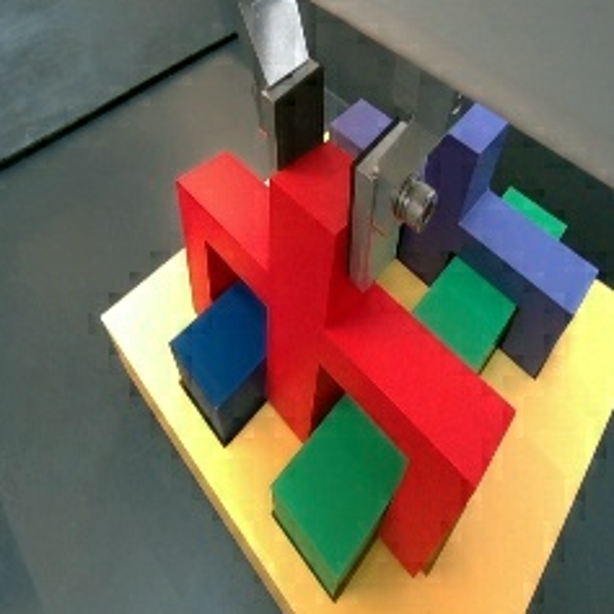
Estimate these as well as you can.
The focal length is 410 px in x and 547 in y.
Of the point at x=128, y=496 and the point at x=34, y=345, the camera is closer to the point at x=128, y=496.
The depth at the point at x=584, y=195 is thirty centimetres.
The distance separating the point at x=584, y=195 and the point at x=99, y=452 is roughly thirty-seven centimetres.
Between the point at x=534, y=506 and the point at x=294, y=42, the one that lies farther from the camera is the point at x=534, y=506.
The distance from the camera to the point at x=136, y=226 exceeds that to the point at x=99, y=452 by nine centimetres.
From the point at x=294, y=42 to the point at x=136, y=226 it is twenty-six centimetres.
